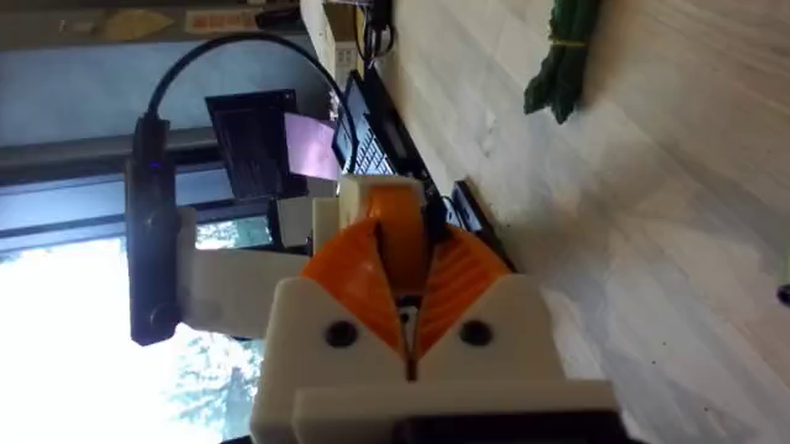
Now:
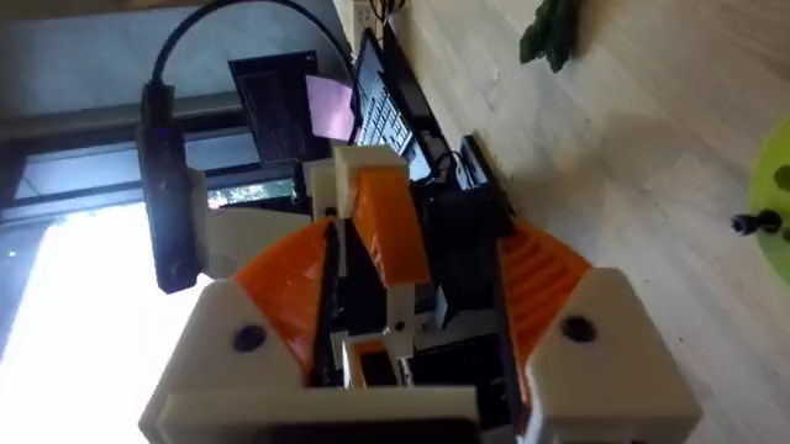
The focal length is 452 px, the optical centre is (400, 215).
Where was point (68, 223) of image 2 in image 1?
[22, 262]
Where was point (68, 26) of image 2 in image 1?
[39, 57]
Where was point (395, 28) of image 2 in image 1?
[381, 71]
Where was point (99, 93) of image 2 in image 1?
[67, 124]
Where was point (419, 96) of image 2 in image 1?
[405, 139]
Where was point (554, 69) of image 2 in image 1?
[559, 121]
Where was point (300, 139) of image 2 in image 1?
[276, 177]
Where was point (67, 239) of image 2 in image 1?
[20, 276]
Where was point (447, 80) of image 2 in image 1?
[437, 125]
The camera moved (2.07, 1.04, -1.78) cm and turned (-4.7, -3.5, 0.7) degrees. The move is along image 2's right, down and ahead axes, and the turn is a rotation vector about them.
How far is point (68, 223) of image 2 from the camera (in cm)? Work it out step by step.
Match in image 1: (22, 262)
Lens distortion: small
Without the rotation = (22, 262) rotated by (4.7, 3.5, -0.7) degrees = (69, 228)
Disparity in y = 228 - 223 = 5 px, too small to triangulate
Depth: about 340.5 cm
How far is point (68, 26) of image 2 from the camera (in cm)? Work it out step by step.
Match in image 1: (39, 57)
Lens distortion: small
Without the rotation = (39, 57) rotated by (4.7, 3.5, -0.7) degrees = (70, 27)
Disparity in x = 70 - 68 = 2 px, too small to triangulate
Depth: about 272.4 cm
